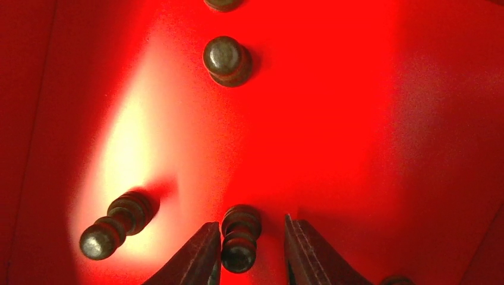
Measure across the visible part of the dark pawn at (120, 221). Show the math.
True size ~ 2.9 cm
Edges: (86, 256), (146, 196)
Apparent size = sqrt((146 - 86)**2 + (256 - 196)**2) = 85 px
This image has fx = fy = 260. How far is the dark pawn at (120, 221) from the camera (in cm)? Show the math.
Distance = focal length * true size / apparent size = 260 * 2.9 / 85 = 8.9 cm
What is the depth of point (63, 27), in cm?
9.1
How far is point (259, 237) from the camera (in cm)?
9.9
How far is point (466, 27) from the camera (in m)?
0.09
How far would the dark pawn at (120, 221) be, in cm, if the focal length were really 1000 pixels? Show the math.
Distance = focal length * true size / apparent size = 1000 * 2.9 / 85 = 34.1 cm
